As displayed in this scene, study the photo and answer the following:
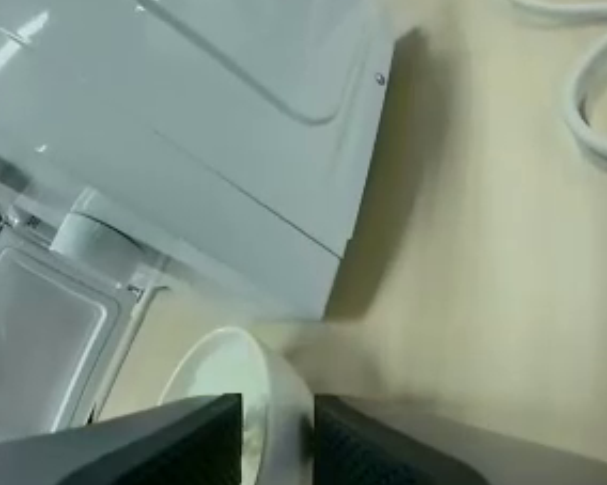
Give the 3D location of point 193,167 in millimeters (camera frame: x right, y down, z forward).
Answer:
(-41, -28, 115)

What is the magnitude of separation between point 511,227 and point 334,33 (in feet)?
0.491

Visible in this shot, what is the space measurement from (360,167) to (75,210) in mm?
140

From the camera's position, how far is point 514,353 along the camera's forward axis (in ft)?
0.313

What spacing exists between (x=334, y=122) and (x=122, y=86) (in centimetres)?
10.5

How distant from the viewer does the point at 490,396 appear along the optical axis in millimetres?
94

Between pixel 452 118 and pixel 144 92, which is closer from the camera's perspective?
pixel 144 92

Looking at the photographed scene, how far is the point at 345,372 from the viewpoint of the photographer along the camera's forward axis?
145 mm

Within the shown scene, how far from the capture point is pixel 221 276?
0.131m

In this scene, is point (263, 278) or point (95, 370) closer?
point (263, 278)

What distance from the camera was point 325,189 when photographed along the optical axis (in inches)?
6.10

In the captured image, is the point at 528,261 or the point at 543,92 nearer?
the point at 528,261

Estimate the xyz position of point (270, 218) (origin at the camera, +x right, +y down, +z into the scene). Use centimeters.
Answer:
(-1.4, -1.0, 13.3)

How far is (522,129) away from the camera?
132 millimetres

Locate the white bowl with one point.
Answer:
(281,441)

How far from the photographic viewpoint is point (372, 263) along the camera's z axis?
0.548ft

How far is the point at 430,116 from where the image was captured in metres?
0.188

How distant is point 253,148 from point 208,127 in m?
0.021
